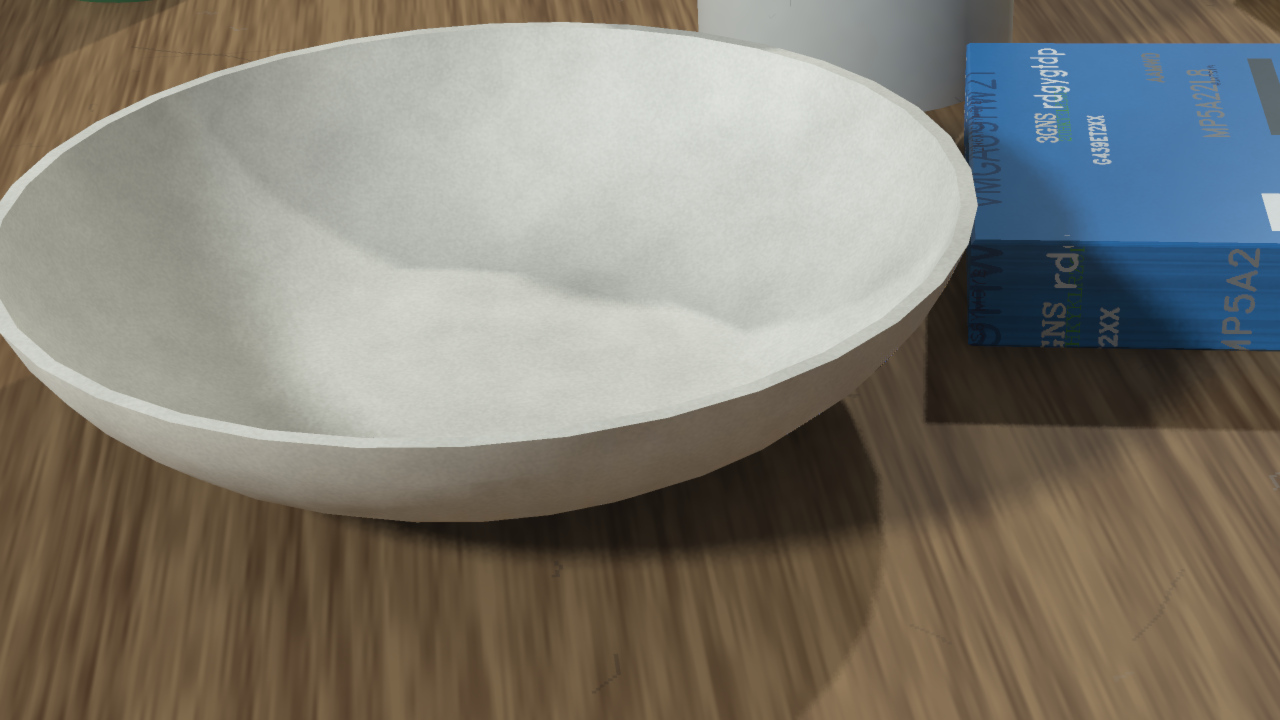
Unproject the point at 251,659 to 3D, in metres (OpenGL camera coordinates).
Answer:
(-0.063, -0.049, -0.368)

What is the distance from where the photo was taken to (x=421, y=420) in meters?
0.426

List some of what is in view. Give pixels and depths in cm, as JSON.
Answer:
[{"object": "bowl", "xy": [481, 264], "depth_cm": 48.3}]

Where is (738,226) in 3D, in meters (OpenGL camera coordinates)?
(0.021, 0.028, -0.475)

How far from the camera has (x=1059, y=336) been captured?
447 mm

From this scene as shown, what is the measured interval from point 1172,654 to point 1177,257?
10.3cm

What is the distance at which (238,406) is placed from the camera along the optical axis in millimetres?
433

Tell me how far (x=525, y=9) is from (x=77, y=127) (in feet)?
0.433

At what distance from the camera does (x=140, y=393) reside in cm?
41.9

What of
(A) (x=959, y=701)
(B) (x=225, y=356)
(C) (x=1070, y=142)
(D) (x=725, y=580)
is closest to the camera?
(A) (x=959, y=701)

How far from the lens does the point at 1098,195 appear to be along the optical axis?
1.492 ft

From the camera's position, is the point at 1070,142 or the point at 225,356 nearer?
the point at 225,356

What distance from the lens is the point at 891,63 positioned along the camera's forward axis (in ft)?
1.799

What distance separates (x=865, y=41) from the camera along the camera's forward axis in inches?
21.47

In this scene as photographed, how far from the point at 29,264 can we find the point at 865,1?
214 mm

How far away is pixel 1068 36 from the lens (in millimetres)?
597

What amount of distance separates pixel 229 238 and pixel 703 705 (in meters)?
0.173

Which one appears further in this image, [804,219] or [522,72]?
[522,72]
